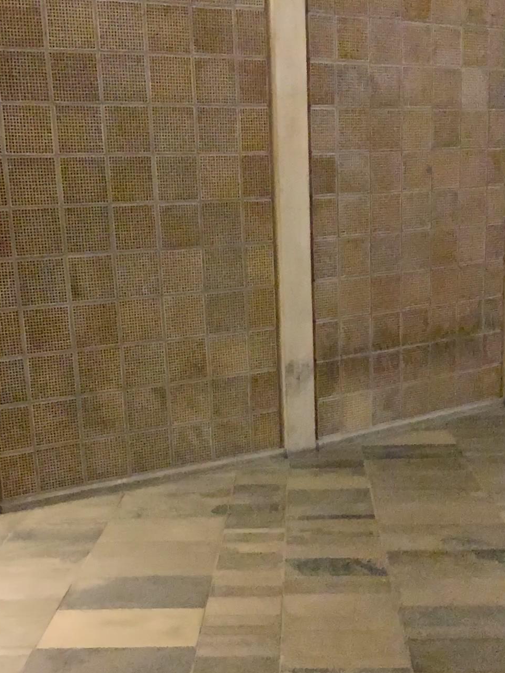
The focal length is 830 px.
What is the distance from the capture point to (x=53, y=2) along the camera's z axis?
4156mm

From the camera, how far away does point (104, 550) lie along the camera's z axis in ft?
12.6

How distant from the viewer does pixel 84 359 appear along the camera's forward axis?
4503 mm

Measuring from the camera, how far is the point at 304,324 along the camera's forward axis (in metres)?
4.98

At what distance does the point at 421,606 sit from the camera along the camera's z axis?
10.5 ft

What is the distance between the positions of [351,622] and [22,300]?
7.67 feet

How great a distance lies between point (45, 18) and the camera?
164 inches

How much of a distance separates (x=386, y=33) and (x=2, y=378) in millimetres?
3002

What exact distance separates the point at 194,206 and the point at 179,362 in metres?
0.89

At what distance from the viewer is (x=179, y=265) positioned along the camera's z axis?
15.2ft

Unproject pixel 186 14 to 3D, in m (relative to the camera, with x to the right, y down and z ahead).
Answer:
(-0.35, -1.70, 4.45)

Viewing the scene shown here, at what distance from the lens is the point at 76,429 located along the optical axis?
455 centimetres

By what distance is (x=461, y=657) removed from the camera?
2845 mm

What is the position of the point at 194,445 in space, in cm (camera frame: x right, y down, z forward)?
(-34, 64, 488)

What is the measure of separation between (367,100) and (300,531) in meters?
2.61

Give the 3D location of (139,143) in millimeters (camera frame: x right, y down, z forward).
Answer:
(-598, -1022, 4447)

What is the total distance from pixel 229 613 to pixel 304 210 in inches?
98.6

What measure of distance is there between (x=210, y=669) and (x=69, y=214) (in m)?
2.46
